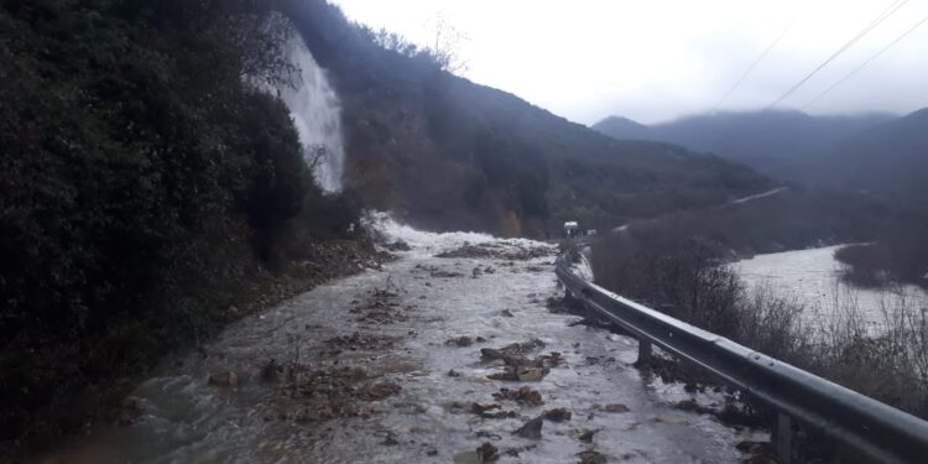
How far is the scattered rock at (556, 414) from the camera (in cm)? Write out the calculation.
Edge pixels: (541, 416), (572, 414)
Physical size ≈ 26.0 cm
Apparent size = √((572 - 541)² + (416 - 414)²) = 31 px
Focal length ≈ 830 px
Depth = focal length · physical size / apparent size = 830 · 26.0 / 31 = 696.1 cm
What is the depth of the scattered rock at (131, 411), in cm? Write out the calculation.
Edge pixels: (129, 398), (129, 425)
Physical size ≈ 23.5 cm
Apparent size = 425 - 398 = 27 px
Depth = focal length · physical size / apparent size = 830 · 23.5 / 27 = 722.4 cm
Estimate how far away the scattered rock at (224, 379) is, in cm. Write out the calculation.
Edge pixels: (208, 378), (238, 378)
Physical size ≈ 30.6 cm
Apparent size = 238 - 208 = 30 px
Depth = focal length · physical size / apparent size = 830 · 30.6 / 30 = 846.6 cm
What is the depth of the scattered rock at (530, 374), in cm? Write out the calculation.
Edge pixels: (517, 374), (546, 374)
Physical size ≈ 31.3 cm
Apparent size = 546 - 517 = 29 px
Depth = focal length · physical size / apparent size = 830 · 31.3 / 29 = 895.8 cm
